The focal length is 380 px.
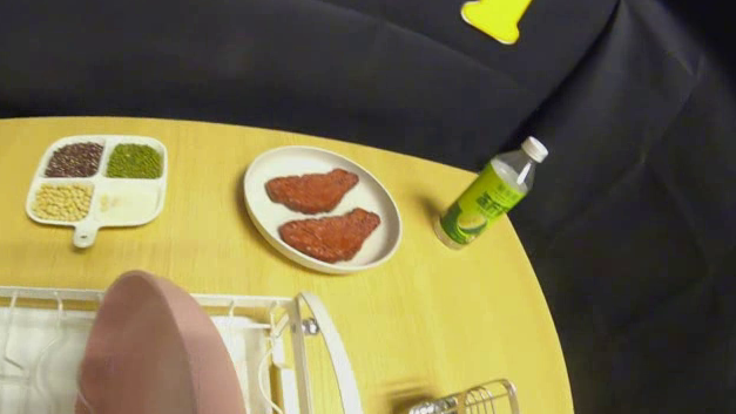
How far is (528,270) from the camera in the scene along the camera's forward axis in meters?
0.623

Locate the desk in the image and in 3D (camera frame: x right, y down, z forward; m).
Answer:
(440, 314), at (0.095, 0.143, 0.452)

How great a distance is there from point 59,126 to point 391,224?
0.467 m

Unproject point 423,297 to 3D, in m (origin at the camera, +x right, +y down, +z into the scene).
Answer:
(0.071, 0.120, 0.457)

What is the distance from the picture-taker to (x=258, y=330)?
1.031 ft

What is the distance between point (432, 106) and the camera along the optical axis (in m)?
0.718

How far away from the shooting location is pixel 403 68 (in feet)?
2.047

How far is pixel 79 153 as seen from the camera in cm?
35.7

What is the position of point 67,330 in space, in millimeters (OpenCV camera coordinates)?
(-236, 108, 223)

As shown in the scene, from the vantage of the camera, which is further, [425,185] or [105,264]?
[425,185]

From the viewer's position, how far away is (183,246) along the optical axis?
0.351m

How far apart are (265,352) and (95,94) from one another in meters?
0.478

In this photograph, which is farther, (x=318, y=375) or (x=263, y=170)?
(x=263, y=170)

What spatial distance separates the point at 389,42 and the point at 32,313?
0.625 m

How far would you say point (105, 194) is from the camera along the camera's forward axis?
1.104 ft

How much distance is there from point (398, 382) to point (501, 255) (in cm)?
32.9

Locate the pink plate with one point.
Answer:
(159,373)

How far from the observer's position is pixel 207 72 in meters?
0.498
